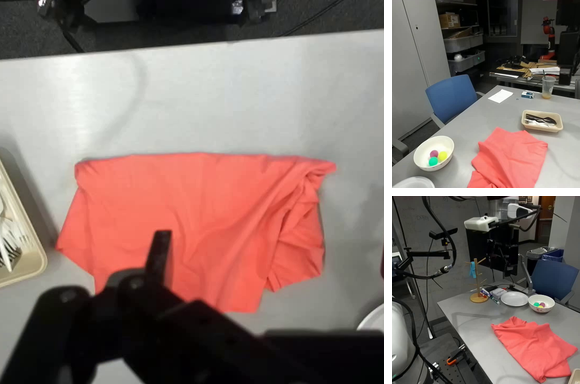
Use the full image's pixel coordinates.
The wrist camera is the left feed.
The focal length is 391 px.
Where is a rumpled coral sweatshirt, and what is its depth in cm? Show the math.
Location: (210, 222)
Endpoints: (63, 224), (323, 237)
Span in pixels = sqrt((323 - 63)**2 + (237 - 224)**2) = 260 px
Real span ~ 41.1 cm
Distance = focal length * real span / span in pixels = 391 * 41.1 / 260 = 61.8 cm
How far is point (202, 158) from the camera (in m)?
0.590
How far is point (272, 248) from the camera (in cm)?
61.9
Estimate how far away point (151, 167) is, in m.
0.591
